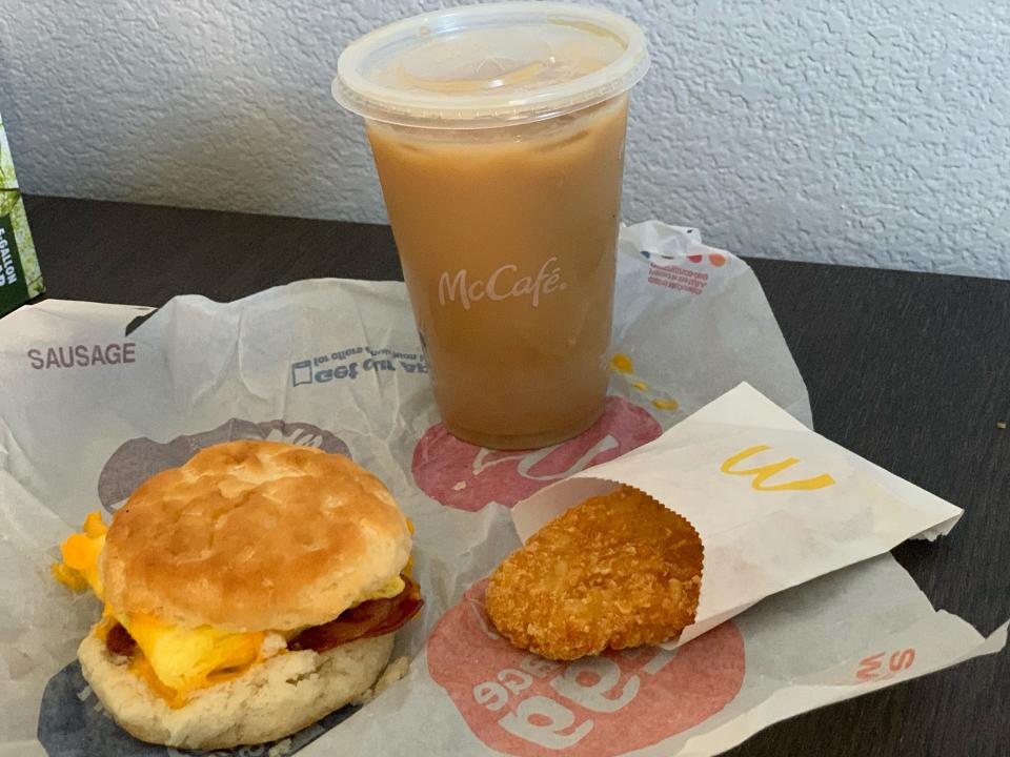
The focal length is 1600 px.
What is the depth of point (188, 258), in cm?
64.8
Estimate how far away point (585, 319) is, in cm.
52.7
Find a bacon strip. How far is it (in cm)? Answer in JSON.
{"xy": [326, 633], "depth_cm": 44.9}
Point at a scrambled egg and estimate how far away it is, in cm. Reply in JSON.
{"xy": [168, 641], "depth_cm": 43.6}
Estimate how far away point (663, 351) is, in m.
0.570
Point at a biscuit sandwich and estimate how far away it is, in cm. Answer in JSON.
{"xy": [242, 593], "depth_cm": 43.5}
